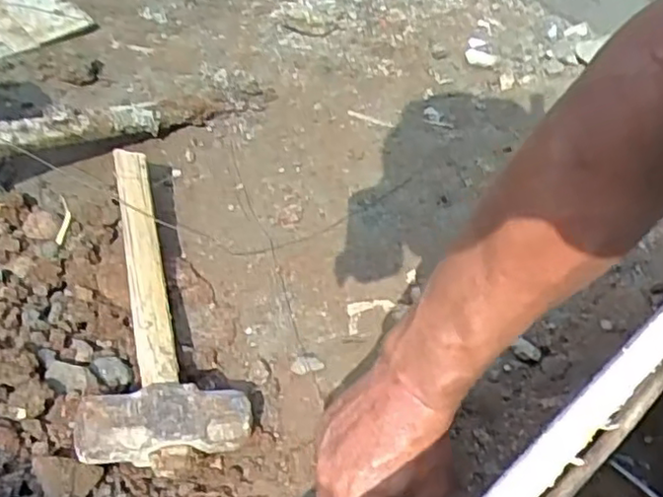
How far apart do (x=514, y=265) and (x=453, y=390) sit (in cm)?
8.3

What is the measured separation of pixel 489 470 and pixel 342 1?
0.653 m

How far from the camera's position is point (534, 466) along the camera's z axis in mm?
271

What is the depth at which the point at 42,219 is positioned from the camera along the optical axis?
0.587 metres

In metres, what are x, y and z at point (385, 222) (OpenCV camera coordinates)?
(0.050, -0.024, 0.625)

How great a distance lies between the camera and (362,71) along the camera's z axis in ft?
2.633

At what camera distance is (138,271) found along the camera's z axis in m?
0.511

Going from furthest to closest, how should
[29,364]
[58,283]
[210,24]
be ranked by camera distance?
[210,24] → [58,283] → [29,364]

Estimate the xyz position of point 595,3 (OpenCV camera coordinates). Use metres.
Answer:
(0.372, -0.345, 0.953)

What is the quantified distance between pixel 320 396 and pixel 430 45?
1.714 feet

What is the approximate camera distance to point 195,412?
445 mm

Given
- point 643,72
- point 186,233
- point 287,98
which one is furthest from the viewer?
point 287,98

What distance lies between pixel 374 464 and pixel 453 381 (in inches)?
2.59

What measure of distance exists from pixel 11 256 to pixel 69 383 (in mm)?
162

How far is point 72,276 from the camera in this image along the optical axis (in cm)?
55.2

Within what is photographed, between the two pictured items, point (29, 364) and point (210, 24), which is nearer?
point (29, 364)

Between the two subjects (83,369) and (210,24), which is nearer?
(83,369)

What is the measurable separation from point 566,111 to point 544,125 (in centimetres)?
1.2

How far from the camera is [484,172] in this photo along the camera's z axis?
680 mm

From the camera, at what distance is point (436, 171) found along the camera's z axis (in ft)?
2.220

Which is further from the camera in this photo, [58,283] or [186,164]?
[186,164]

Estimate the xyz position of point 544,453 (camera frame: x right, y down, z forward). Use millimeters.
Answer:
(86, 83, 275)

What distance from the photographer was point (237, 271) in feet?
1.892
